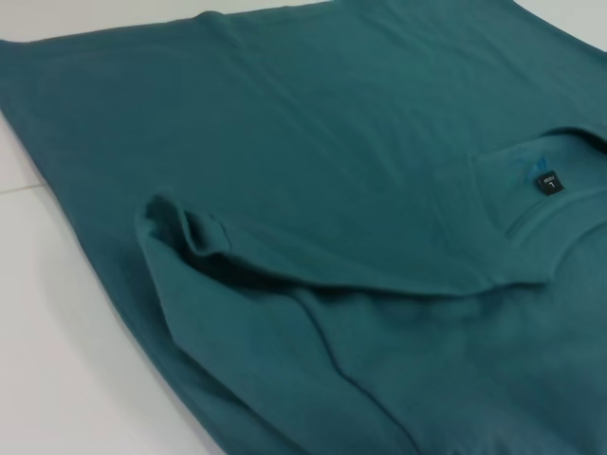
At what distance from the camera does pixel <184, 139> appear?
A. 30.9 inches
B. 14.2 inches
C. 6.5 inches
B.
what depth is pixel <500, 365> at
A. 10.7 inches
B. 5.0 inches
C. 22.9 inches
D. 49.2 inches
A.
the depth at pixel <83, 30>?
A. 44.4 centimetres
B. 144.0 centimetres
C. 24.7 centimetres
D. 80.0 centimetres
A.
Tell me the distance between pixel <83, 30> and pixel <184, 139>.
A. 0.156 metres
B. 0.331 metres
A.
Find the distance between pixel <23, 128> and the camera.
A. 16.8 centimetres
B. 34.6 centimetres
B.
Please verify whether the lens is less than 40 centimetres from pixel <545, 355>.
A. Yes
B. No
A.
